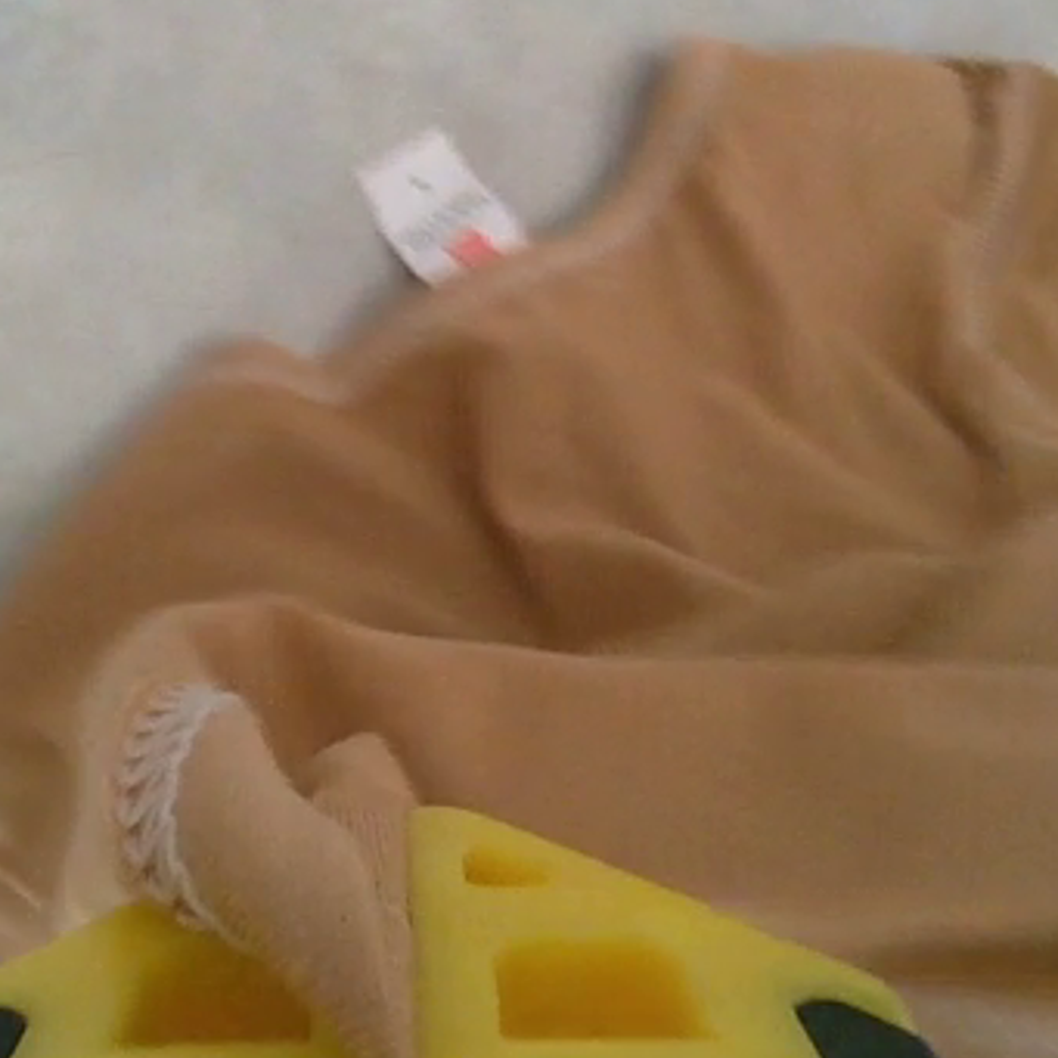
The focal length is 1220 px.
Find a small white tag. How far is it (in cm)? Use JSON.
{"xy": [442, 209], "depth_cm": 27.6}
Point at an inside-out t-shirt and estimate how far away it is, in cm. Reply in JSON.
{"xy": [755, 566], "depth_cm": 30.1}
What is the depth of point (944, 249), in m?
0.349
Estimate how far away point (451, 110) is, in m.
0.276
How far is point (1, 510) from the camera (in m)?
0.230
